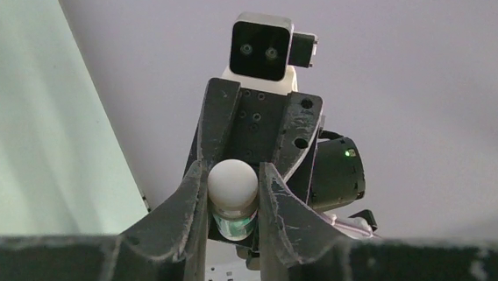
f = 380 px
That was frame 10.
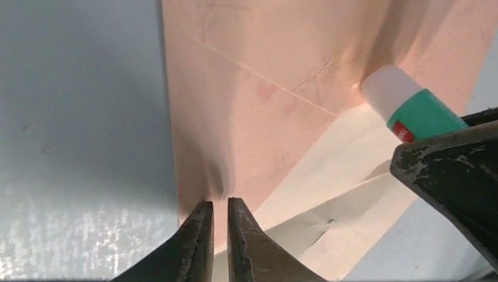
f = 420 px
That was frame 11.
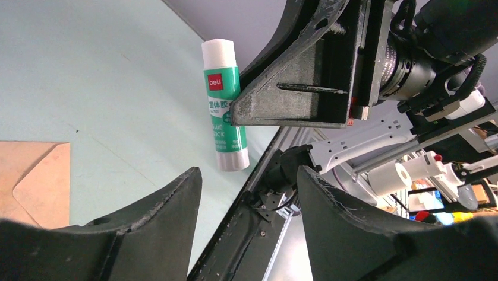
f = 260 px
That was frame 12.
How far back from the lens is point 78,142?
43.7 centimeters

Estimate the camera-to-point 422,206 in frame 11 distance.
27.1 centimeters

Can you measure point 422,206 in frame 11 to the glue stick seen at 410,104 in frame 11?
14.2 centimeters

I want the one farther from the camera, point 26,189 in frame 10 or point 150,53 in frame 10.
point 150,53 in frame 10

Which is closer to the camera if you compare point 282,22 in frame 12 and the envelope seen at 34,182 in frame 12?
point 282,22 in frame 12

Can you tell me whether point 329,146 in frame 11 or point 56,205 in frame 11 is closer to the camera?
point 56,205 in frame 11

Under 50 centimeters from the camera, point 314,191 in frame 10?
yes

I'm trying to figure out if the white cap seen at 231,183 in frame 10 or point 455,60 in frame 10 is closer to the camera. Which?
the white cap seen at 231,183 in frame 10

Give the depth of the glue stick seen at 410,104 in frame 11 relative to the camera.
15.1 centimeters

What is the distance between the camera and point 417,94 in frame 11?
15.2 centimeters

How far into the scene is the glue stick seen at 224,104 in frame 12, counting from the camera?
14.4 centimeters

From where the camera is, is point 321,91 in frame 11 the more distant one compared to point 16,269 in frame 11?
yes

